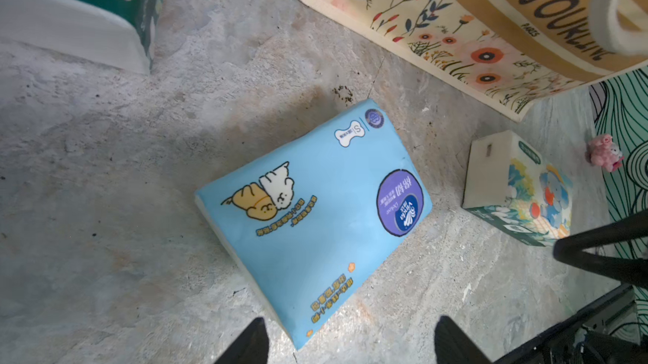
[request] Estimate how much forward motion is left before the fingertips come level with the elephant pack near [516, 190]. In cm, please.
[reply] 17.1
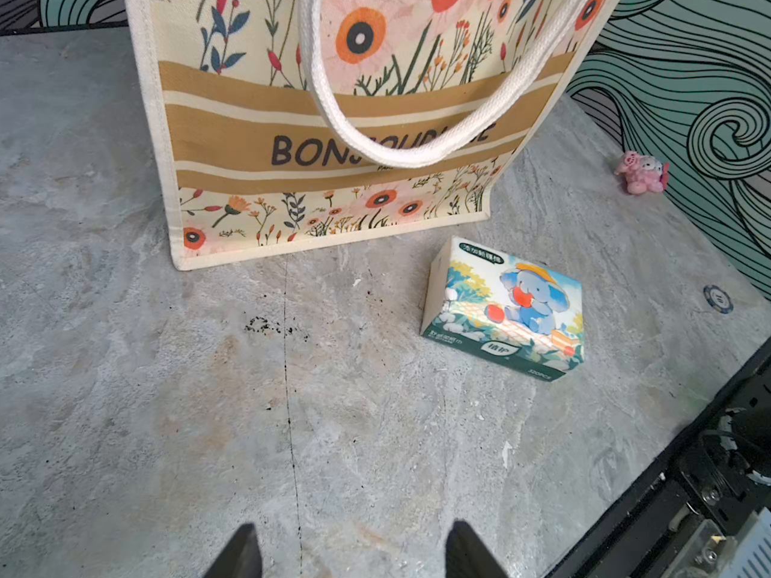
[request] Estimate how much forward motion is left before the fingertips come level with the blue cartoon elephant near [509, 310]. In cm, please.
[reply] 26.4
